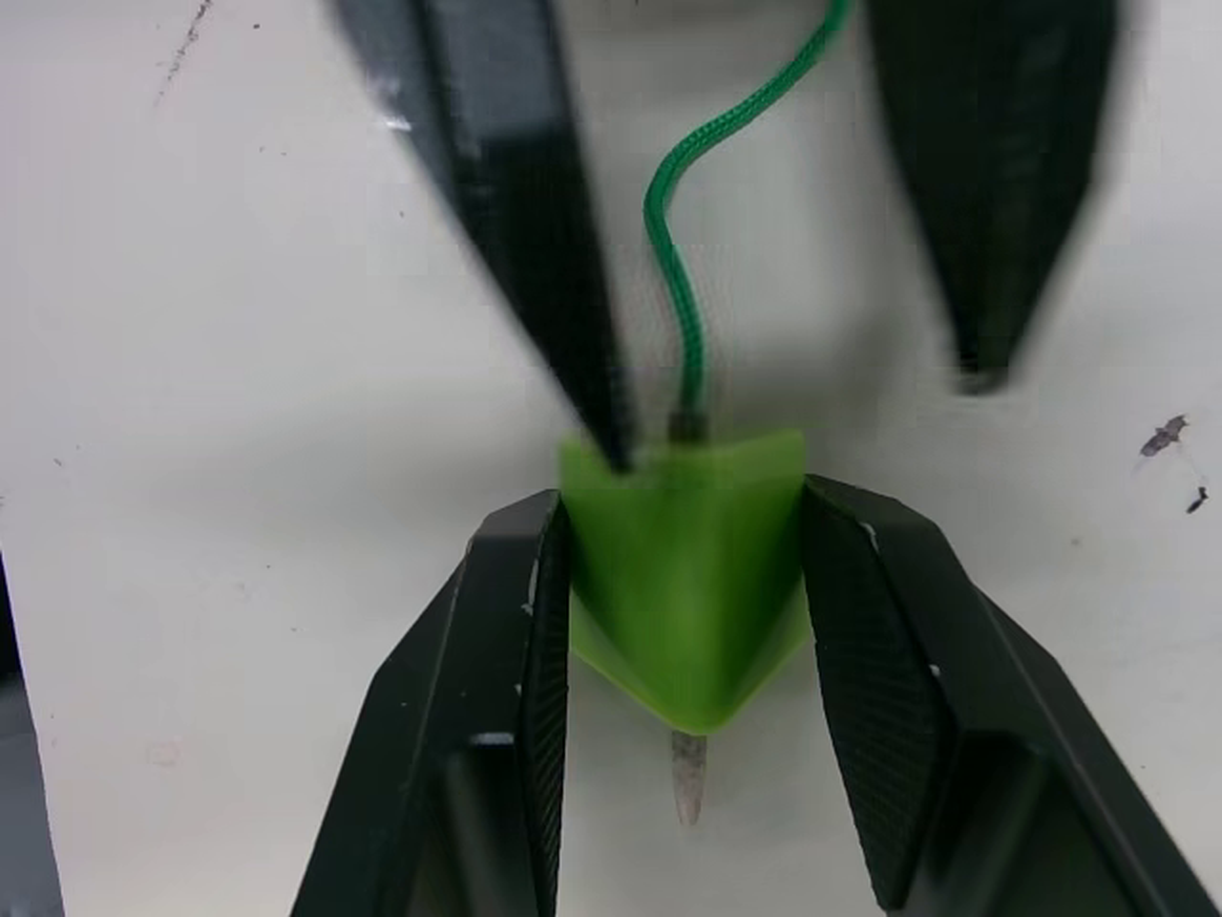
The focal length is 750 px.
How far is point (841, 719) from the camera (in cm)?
8.1
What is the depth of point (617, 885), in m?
0.097
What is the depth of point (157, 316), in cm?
11.1
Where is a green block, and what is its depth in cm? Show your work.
Position in the image: (690, 610)
Endpoints: (681, 446), (694, 734)
Size in the image = √((694 - 681)² + (734 - 446)²) = 288 px
Real size ≈ 3.5 cm
Distance = focal length × real size / size in the image = 750 × 3.5 / 288 = 9.1 cm
